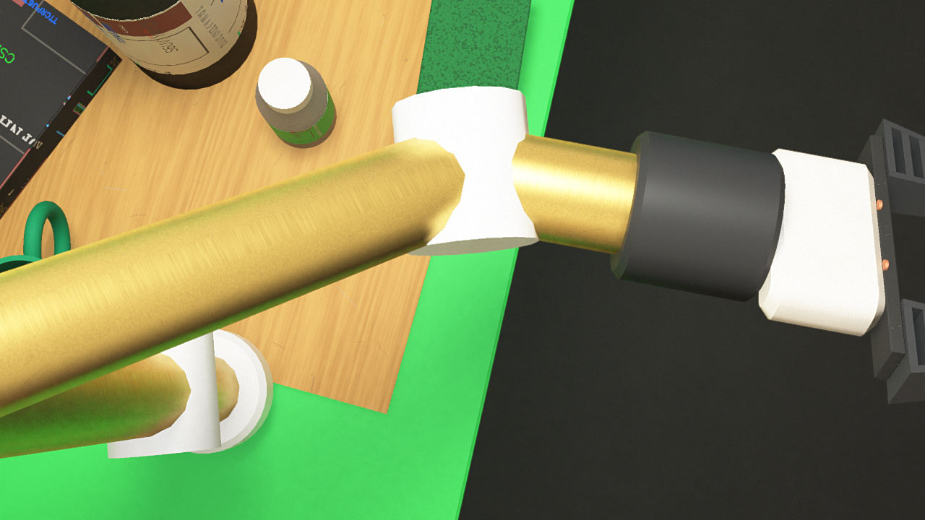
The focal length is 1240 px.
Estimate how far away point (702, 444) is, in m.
1.552
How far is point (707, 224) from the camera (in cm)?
50.1
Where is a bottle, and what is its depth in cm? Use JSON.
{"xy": [295, 102], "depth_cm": 71.3}
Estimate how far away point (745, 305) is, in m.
1.570
